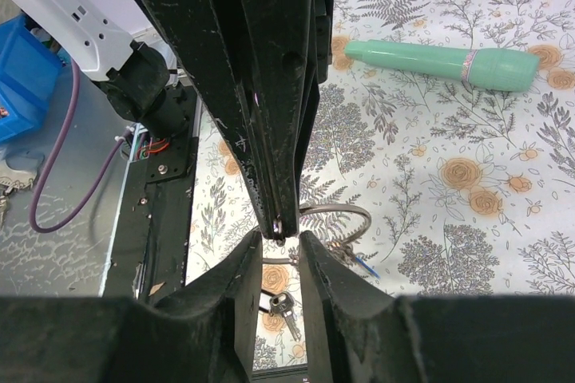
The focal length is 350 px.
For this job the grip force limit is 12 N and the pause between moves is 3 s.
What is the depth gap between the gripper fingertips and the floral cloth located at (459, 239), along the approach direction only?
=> Depth-wise, along the approach, the floral cloth located at (459, 239) lies in front of the fingers by 10.5 cm.
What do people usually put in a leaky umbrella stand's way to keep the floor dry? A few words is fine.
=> A tray or mat underneath
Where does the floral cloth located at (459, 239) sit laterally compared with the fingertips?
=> I need to move sideways to line up with the floral cloth located at (459, 239), and the move is 17.8 cm to the right.
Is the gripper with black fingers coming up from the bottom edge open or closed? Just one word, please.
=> Open
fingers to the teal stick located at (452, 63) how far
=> The straight-line distance between the gripper tips and the teal stick located at (452, 63) is 36.9 cm.
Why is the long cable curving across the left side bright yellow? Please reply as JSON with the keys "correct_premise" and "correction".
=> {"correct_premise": false, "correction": "The cable on the left is purple, not yellow."}
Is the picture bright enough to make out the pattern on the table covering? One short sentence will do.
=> Yes, the lighting is bright and the printed flowers and leaves show clearly.
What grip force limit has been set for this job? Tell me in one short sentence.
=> The grip force limit is 12 N.
